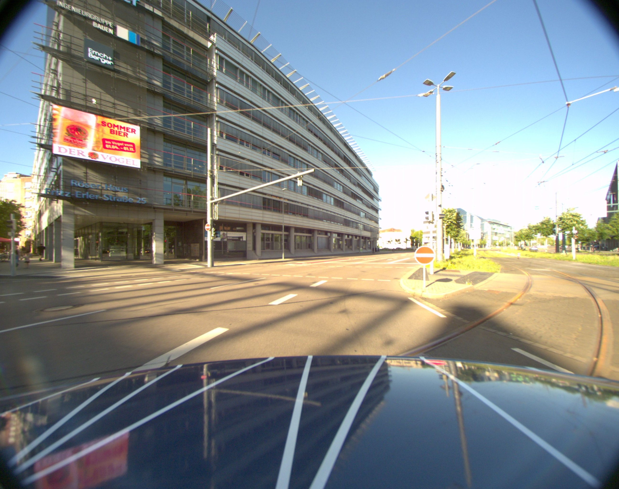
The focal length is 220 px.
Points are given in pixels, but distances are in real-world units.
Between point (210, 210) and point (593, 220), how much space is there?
75912 millimetres

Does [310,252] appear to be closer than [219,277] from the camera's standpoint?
No

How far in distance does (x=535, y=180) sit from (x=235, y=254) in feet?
84.9

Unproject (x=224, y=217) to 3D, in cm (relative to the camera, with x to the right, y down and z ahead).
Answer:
(-848, -290, 2133)

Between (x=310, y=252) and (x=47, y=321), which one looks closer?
(x=47, y=321)

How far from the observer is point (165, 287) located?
9.22 meters

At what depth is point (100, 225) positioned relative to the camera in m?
21.9

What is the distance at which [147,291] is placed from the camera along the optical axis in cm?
820

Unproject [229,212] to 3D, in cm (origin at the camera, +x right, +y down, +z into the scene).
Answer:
(-817, -340, 2175)

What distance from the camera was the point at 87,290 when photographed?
8.87 meters

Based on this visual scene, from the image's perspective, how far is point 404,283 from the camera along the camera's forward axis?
8267 mm

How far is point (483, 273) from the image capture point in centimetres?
1160

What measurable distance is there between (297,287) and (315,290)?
68 centimetres

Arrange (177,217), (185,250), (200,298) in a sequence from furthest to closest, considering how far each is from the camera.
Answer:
(185,250), (177,217), (200,298)

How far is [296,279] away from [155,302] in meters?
5.73

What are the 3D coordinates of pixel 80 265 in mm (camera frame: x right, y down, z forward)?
(-19527, 1554, 18450)

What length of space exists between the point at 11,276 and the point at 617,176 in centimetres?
11268

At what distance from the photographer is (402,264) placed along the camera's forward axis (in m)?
17.9

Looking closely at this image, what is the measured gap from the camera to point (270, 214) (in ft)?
84.8

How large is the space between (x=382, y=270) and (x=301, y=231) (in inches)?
807

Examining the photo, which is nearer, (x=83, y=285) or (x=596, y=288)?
(x=596, y=288)

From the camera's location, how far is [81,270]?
52.2 feet

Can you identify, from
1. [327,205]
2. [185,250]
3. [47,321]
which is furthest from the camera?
[327,205]
